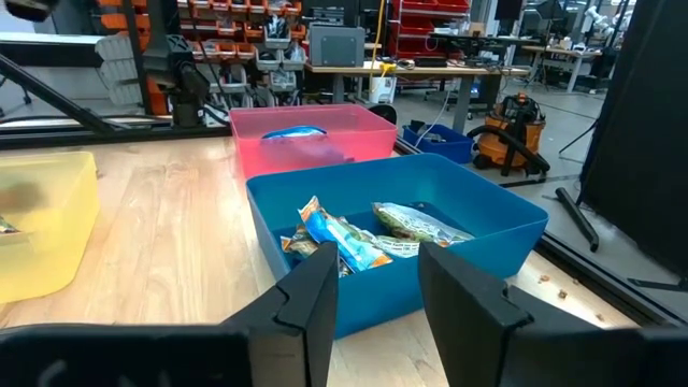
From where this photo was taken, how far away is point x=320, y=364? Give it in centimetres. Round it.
7 cm

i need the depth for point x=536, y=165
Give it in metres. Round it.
2.29 m

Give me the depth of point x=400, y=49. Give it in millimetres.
3324 mm

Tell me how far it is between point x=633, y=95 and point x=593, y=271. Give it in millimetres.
1862 mm

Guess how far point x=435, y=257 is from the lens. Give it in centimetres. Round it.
9 cm

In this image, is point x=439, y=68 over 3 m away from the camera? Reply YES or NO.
NO

